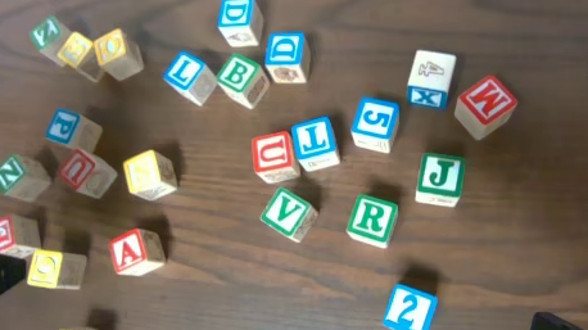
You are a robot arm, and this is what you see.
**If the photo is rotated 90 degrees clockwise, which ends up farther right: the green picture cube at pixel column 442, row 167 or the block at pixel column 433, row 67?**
the block

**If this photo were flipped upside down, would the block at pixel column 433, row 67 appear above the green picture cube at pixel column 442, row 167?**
no

